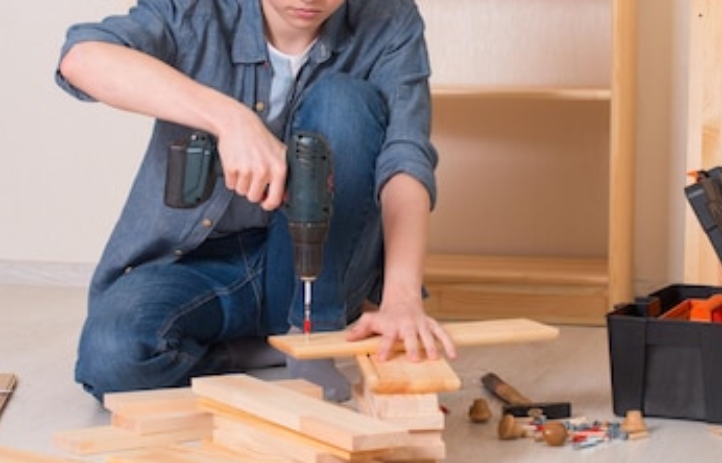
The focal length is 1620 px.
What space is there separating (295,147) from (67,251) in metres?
2.21

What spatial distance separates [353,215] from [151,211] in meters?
0.38

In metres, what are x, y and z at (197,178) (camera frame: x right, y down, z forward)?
(-0.26, -0.08, 2.53)

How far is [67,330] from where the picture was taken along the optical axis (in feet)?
12.3

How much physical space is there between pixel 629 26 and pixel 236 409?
5.81 feet

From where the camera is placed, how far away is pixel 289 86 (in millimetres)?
2978

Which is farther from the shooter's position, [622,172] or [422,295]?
[622,172]

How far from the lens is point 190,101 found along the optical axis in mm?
2556

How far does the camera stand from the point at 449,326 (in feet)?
9.10

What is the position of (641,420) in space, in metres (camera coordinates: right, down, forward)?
(0.47, 0.32, 2.74)

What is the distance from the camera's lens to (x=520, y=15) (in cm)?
419

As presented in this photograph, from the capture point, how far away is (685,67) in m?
4.10

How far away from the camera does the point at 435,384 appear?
241 cm

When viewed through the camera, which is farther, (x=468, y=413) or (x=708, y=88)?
(x=708, y=88)

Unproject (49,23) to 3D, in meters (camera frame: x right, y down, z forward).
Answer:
(-0.87, -0.58, 4.50)

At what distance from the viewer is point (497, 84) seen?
13.9ft

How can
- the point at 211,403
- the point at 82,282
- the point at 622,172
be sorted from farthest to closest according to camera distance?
the point at 82,282 > the point at 622,172 > the point at 211,403

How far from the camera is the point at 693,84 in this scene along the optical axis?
3963 mm

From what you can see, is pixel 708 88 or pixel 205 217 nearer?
pixel 205 217

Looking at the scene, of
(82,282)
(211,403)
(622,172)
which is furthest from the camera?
(82,282)

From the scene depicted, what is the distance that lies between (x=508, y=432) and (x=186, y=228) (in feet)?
2.33

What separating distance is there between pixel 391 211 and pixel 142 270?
533 millimetres

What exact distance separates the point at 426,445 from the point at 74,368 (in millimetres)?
1108
